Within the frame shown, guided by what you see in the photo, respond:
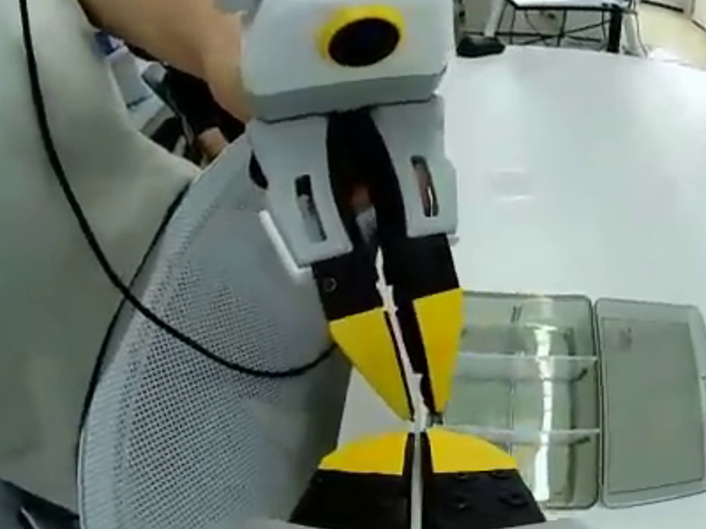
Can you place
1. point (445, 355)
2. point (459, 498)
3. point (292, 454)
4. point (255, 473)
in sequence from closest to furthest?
point (459, 498), point (445, 355), point (255, 473), point (292, 454)

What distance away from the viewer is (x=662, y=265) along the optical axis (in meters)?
0.28

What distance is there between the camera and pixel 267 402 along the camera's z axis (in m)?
0.29

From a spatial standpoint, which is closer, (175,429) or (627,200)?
(175,429)

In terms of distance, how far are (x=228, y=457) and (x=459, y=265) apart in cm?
27.0

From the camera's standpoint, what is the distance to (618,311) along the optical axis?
0.24 meters

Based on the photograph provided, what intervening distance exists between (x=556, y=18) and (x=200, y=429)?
7.857 feet

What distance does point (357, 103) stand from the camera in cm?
13.7

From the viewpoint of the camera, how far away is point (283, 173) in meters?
0.14

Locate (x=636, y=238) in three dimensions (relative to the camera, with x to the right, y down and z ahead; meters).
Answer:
(0.293, -0.028, 0.307)

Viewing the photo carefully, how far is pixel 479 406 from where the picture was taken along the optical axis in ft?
0.88

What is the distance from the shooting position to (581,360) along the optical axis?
0.728 ft

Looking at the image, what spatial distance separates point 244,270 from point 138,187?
113mm

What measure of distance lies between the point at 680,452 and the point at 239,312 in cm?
37.1

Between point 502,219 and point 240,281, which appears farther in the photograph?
point 502,219

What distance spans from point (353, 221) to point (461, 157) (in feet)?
1.14

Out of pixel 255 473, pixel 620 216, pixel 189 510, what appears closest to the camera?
pixel 189 510

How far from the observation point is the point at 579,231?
33.3 centimetres

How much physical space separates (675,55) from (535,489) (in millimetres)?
3292

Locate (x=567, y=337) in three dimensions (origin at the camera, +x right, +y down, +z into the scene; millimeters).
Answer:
(180, 63, 274)

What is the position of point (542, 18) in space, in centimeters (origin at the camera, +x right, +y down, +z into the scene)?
(106.3, -147.6, 163.8)

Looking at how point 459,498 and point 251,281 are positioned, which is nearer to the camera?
point 459,498

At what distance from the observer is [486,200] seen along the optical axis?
39.1 centimetres
